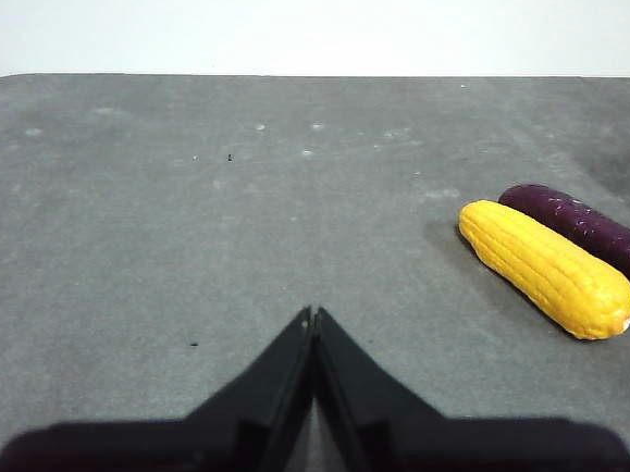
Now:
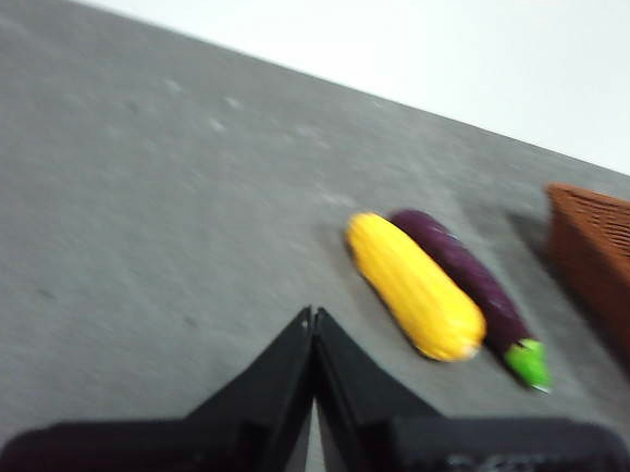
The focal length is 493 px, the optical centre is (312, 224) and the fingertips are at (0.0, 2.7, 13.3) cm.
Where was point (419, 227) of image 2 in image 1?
[535, 201]
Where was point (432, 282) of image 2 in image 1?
[562, 257]
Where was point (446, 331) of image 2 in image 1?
[593, 306]
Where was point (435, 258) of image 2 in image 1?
[560, 230]
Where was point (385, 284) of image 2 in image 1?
[513, 270]
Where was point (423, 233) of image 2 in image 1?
[541, 206]
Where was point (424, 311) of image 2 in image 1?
[562, 290]
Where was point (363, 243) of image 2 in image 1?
[477, 232]
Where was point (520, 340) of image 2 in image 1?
out of view
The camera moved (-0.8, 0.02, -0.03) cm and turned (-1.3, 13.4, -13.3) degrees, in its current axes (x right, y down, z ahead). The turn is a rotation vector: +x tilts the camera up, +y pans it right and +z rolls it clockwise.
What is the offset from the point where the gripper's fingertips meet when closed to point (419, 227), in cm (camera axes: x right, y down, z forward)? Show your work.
Match in image 1: (535, 201)
Lens distortion: small
With the camera's turn undone = (535, 201) rotated by (1.3, -13.4, 13.3) degrees = (409, 227)
Shift in x = 409 − 419 = -10 px
Pixels from centre = 409 − 312 = 97 px
Depth = (focal length × move right − pixels from centre × move ahead) / shift = (493 × (-0.8) − 97 × (-0.03)) / (-10) = (-394.4 − (-2.91)) / (-10) = -391.49 / (-10) = 39.1 cm
Right of the camera = (x − centre x) × depth / focal length = (419 − 312) × 39.1 / 493 = 8.5 cm
Down from the camera = (y − centre y) × depth / focal length = (227 − 224) × 39.1 / 493 = 0.2 cm
Offset = (right, down, depth) − fingertips = (8.5, 0.2, 39.1) − (0.0, 2.7, 13.3) = (8.5, -2.5, 25.8) cm
Is that point where the fingertips would close? no
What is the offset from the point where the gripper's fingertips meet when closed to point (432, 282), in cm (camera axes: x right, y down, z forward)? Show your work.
Match in image 1: (562, 257)
Lens distortion: small, but there's too little parallax to triangulate reliably
Depth ≈ 32.3 cm
Right of the camera = (x − centre x) × depth / focal length = (432 − 312) × 32.3 / 493 = 7.9 cm
Down from the camera = (y − centre y) × depth / focal length = (282 − 224) × 32.3 / 493 = 3.8 cm
Offset = (right, down, depth) − fingertips = (7.9, 3.8, 32.3) − (0.0, 2.7, 13.3) = (7.9, 1.1, 19.0) cm
Is that point where the fingertips would close? no
